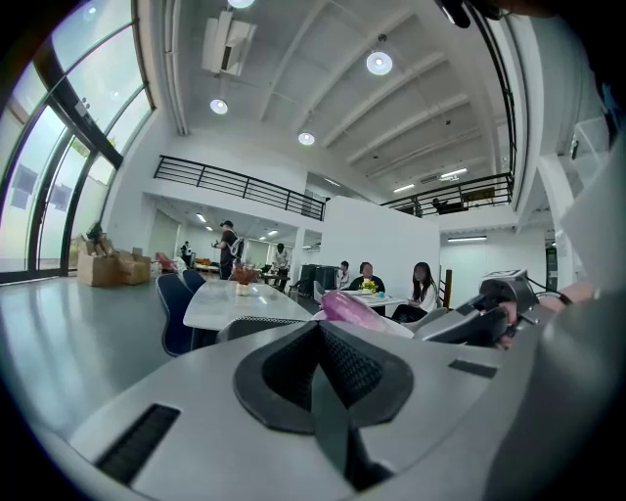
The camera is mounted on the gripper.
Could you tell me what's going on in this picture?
A wide fisheye view shows a bright, high-ceilinged room with tables, chairs, large windows and an upper-level railing, where a few people are sitting or standing beyond the gripper in the foreground.

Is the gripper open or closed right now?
It looks closed or nearly closed.

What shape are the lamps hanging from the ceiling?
The hanging lamps look round.

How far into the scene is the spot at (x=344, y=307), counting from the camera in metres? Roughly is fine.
0.2 m.

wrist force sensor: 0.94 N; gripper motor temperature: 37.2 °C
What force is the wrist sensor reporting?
The wrist force sensor reports 0.94 N.

